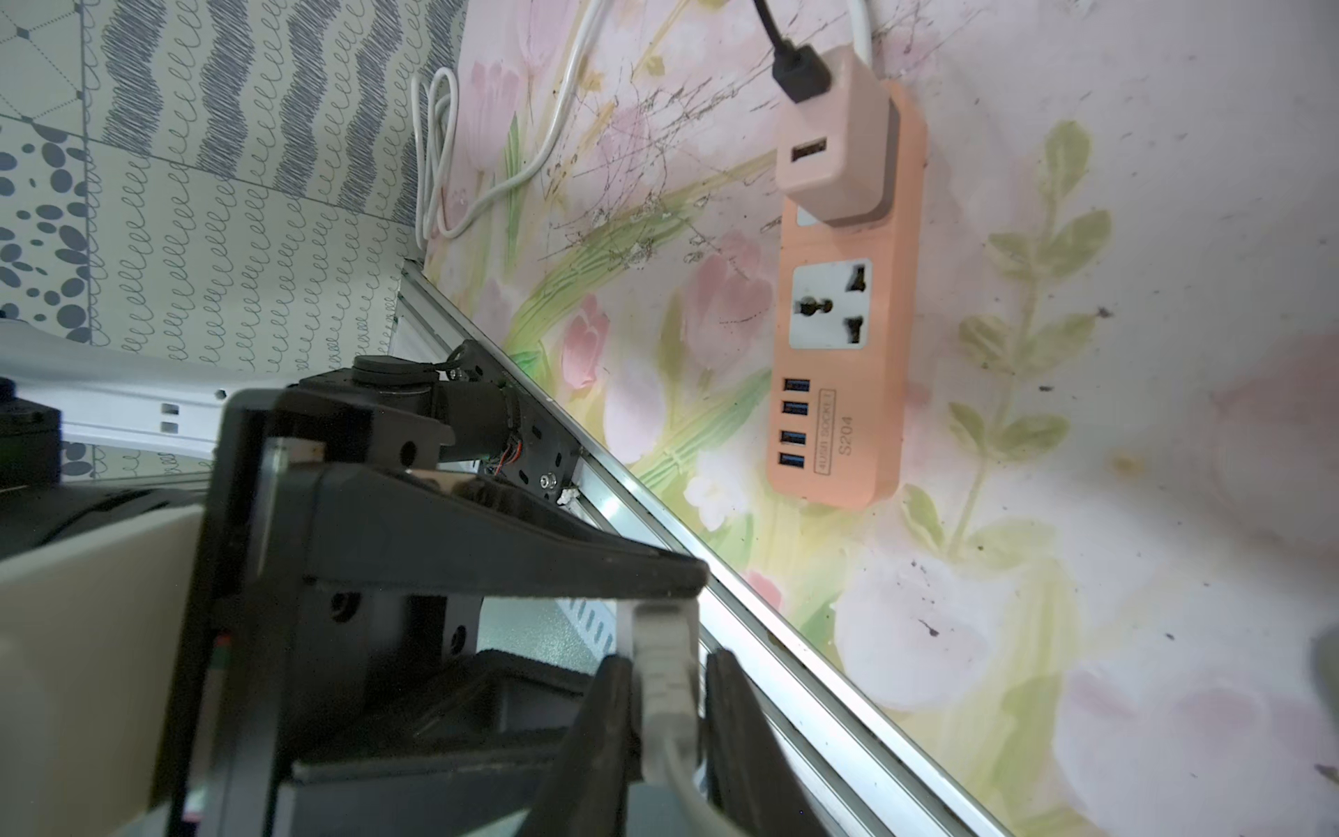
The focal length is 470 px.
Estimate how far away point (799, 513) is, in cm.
24.1
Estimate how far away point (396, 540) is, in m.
0.093
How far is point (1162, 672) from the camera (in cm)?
15.5
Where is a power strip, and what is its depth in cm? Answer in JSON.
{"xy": [848, 268], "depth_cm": 19.3}
